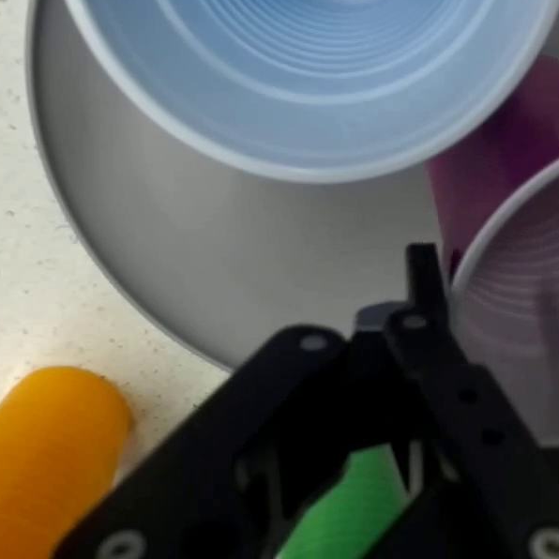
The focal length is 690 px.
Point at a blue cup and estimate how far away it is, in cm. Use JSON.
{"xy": [346, 67], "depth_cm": 17.4}
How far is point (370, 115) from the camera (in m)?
0.152
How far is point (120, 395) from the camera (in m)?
0.332
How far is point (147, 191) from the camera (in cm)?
27.4
